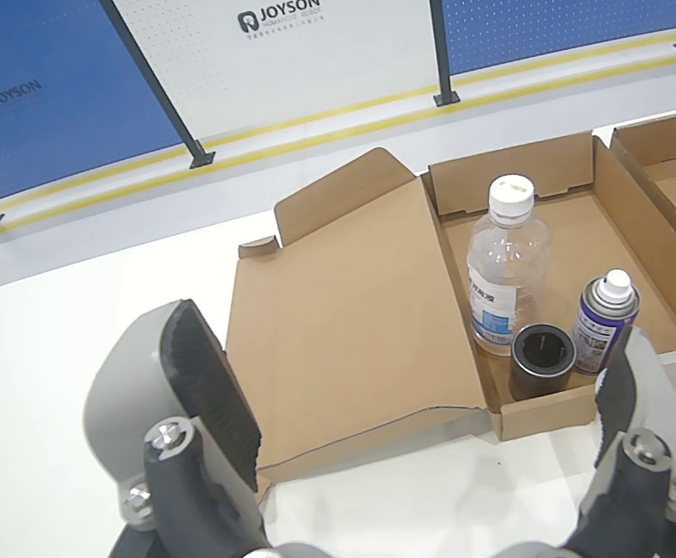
Input: Given the black cylinder at pixel x=542, y=358 and the point at x=397, y=61, return the one farther from the camera.
Output: The point at x=397, y=61.
Input: How far into the scene is the point at x=327, y=32, counting from the camera? In cm, please.
Output: Approx. 217 centimetres.
Input: Which is closer: the point at x=449, y=139, the cardboard box at pixel x=549, y=413?
Output: The cardboard box at pixel x=549, y=413.
Input: depth check: the point at x=344, y=533 vs the point at x=326, y=54, which is farther
Output: The point at x=326, y=54.
Input: Depth of the point at x=182, y=263 from the viewer? In cm, please.
Output: Approx. 63 centimetres.
Input: Looking at this photo, what's the depth of the point at x=194, y=103? In cm, please.
Output: Approx. 244 centimetres.
Input: How far would I have to move to get from the black cylinder at pixel x=542, y=358 to the point at x=194, y=103 in a straight line? In cm, please.
Output: Approx. 253 centimetres.
